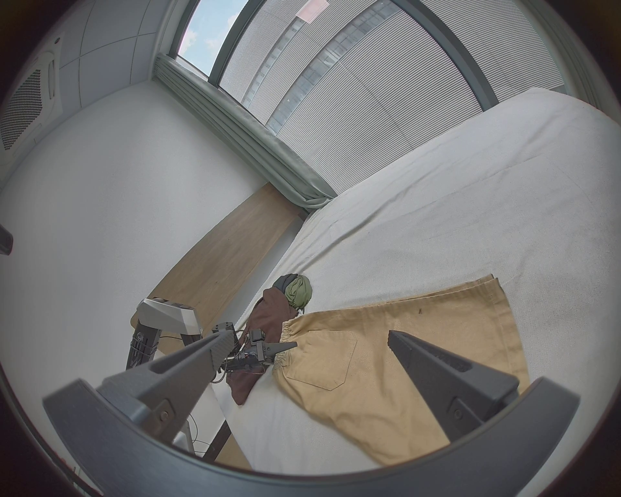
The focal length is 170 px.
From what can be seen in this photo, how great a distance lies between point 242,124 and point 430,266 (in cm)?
151.7

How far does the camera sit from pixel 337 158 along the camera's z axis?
118.0 cm

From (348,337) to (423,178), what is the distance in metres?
0.61

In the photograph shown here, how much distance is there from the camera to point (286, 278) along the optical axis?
69.5cm

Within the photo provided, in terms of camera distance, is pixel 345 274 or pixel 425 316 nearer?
pixel 425 316

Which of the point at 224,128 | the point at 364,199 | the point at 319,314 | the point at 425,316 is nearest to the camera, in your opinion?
the point at 425,316

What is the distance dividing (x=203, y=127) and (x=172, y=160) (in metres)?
0.52

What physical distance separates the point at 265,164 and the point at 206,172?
477 millimetres

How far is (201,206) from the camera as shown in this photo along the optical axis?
102.7 cm

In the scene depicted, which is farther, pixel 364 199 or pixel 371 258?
pixel 364 199

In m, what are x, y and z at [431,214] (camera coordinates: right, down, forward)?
(0.324, -0.092, 0.380)

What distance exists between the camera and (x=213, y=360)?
0.222 ft

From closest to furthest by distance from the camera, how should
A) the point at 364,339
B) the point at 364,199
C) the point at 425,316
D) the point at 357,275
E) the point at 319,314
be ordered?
the point at 425,316
the point at 364,339
the point at 319,314
the point at 357,275
the point at 364,199

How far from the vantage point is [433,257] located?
29.9 cm

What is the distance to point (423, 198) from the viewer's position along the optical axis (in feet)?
1.49

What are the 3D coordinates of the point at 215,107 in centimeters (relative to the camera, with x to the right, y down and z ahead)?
(-79.7, -120.1, 103.0)

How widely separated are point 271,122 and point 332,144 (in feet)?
1.79

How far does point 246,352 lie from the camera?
352mm

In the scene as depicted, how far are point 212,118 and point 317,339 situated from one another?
5.752 ft

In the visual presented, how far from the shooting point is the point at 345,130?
1018 mm

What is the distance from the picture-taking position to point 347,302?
1.327 ft

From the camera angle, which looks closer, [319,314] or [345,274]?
[319,314]

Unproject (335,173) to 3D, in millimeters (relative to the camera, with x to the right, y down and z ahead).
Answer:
(212, -612, 1277)
